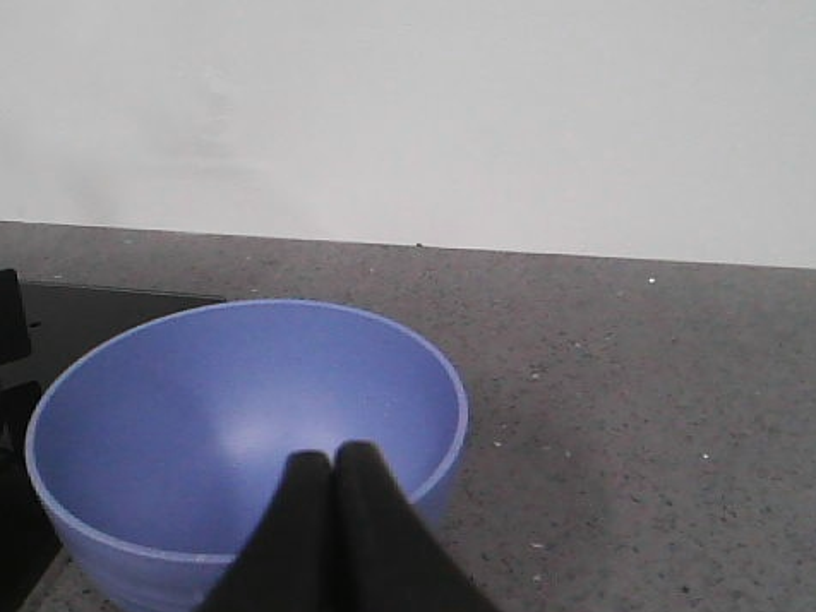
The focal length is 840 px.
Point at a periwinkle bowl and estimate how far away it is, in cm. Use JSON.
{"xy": [160, 444], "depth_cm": 33.4}
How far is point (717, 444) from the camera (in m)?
0.380
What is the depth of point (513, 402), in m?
0.415
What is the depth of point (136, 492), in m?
0.323
